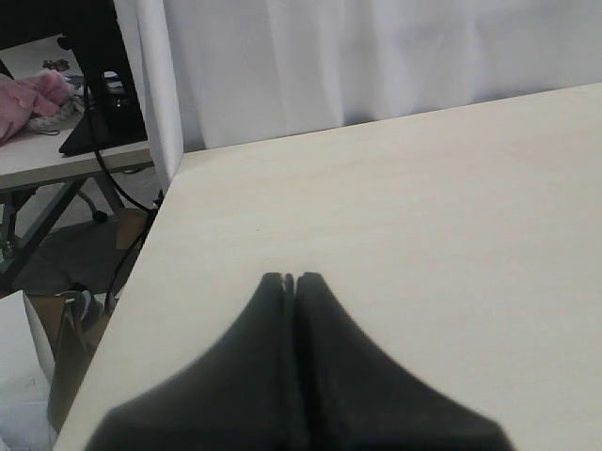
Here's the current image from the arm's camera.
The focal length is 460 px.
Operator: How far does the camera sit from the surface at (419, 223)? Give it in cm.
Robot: About 44.6 cm.
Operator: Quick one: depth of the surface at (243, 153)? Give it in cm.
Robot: About 65.1 cm.
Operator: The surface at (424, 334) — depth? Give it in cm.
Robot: About 33.6 cm.
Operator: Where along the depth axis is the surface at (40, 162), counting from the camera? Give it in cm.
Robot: About 76.7 cm.
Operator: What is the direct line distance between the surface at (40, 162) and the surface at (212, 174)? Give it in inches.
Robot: About 13.5 in.
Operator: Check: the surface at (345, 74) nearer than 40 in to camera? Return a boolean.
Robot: True
